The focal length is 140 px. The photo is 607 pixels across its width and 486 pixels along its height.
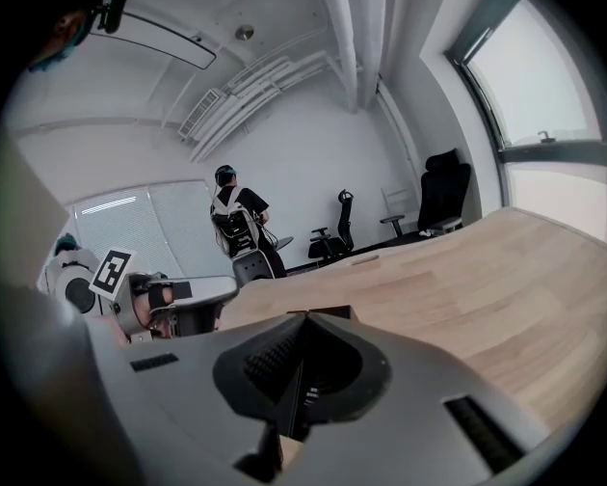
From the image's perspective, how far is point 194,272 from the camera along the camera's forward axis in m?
1.808

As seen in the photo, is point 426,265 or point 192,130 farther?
point 192,130

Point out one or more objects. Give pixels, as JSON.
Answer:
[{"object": "telephone", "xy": [322, 311]}]

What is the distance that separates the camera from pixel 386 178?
168.5 centimetres

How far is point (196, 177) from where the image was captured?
2.119m

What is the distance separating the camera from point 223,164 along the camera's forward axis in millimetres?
2273

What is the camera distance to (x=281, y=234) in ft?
7.669

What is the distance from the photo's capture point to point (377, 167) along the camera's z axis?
168.4 centimetres

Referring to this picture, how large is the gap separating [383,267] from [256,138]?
8.422 feet

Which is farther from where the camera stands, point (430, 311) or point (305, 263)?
point (305, 263)

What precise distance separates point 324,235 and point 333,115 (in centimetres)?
170.7

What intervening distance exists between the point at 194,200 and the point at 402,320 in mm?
2840

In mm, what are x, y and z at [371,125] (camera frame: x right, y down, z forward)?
(894, -1553, 1516)

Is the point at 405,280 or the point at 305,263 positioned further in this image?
the point at 305,263

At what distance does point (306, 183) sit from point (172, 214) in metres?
2.036

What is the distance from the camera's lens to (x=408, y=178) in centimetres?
156.4

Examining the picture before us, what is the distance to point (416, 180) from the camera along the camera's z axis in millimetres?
1285

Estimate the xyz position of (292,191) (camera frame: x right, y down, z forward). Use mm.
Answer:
(-167, -771, 2108)
